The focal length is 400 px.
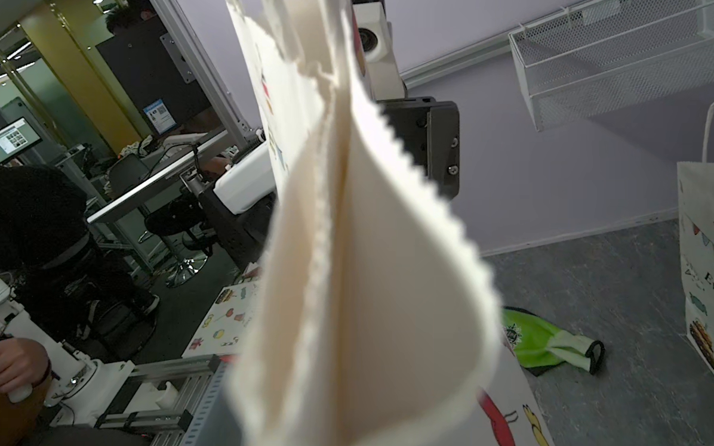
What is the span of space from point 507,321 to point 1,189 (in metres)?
2.657

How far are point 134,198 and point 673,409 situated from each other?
1.016 m

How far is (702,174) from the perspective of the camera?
429mm

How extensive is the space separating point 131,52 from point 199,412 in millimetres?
739

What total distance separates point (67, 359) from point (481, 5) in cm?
115.3

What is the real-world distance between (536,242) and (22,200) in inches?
104.55

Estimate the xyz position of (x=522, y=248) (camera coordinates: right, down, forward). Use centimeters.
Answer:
(33.3, 4.1, 84.1)

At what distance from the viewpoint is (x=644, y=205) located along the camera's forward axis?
2.493ft

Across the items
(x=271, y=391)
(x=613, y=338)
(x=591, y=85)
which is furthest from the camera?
(x=613, y=338)

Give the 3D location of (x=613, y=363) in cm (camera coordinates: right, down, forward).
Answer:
(35.8, 17.8, 60.8)

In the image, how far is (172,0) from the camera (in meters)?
0.723

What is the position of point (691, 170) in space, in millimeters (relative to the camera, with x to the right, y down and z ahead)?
(355, -55, 437)

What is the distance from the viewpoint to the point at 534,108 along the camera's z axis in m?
0.567

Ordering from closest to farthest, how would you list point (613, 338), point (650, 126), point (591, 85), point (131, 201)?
1. point (591, 85)
2. point (613, 338)
3. point (650, 126)
4. point (131, 201)

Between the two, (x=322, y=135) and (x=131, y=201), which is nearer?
(x=322, y=135)

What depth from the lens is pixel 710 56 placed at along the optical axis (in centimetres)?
49.1

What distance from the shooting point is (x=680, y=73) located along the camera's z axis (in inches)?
20.08

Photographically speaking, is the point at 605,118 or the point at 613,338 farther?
the point at 605,118

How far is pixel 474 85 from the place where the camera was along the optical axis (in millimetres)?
697

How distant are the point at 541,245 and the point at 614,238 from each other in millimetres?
121

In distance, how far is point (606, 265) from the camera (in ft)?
2.373

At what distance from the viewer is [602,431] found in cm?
7.8
